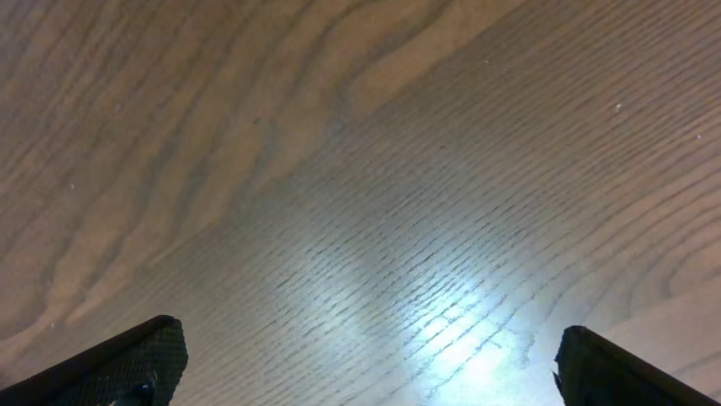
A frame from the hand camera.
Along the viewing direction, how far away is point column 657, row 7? 6.7 in
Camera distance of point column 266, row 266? 9.0 in
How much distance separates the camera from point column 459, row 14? 7.1 in
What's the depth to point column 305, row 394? 10.0 in
